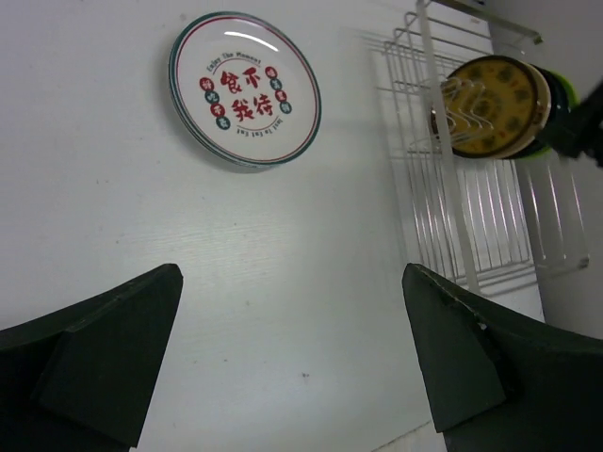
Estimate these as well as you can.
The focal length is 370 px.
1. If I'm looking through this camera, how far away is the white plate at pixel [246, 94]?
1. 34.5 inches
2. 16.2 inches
2.
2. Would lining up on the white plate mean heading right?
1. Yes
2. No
2.
